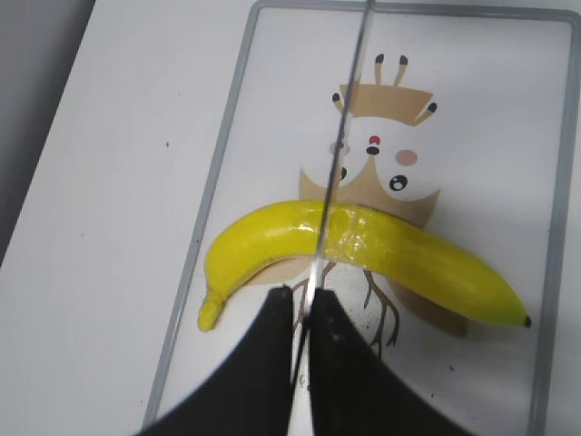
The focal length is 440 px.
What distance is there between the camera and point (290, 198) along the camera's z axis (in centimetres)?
29.4

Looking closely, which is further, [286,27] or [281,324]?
[286,27]

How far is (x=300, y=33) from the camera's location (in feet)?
1.05

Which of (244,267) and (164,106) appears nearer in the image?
(244,267)

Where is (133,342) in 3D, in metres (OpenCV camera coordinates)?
(-0.108, 0.095, 0.303)

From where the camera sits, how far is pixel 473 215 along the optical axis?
0.870 feet

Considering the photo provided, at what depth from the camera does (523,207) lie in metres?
0.26

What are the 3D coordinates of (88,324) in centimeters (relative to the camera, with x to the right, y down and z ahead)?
(-14.3, 8.5, 31.4)

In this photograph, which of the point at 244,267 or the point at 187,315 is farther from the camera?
the point at 187,315

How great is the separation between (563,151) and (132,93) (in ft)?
0.98

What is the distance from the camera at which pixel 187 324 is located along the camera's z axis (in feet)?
0.95

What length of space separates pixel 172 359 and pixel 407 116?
217 millimetres

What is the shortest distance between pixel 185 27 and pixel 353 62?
0.14 meters

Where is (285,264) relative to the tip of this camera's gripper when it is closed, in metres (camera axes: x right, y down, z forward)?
(-0.007, 0.007, 0.163)

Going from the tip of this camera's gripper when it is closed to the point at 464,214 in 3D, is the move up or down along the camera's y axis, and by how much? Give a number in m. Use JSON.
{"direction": "up", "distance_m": 0.025}

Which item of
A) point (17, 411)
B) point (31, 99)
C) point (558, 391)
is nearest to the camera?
point (558, 391)

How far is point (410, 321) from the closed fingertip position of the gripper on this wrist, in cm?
15.9

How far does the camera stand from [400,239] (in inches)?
9.54

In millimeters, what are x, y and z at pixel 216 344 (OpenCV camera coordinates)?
(-49, 90, 283)

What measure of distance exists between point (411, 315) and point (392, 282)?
2.2 centimetres

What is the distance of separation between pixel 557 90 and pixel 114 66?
0.32 m

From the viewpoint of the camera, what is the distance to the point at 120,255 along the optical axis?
32.0cm

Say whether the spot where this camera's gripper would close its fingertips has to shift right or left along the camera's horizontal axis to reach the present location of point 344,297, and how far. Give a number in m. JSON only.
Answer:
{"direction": "right", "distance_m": 0.029}

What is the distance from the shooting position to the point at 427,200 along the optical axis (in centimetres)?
27.3

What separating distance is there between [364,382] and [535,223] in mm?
223

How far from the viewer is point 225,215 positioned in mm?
303

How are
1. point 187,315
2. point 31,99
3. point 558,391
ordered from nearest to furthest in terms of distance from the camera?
point 558,391 < point 187,315 < point 31,99
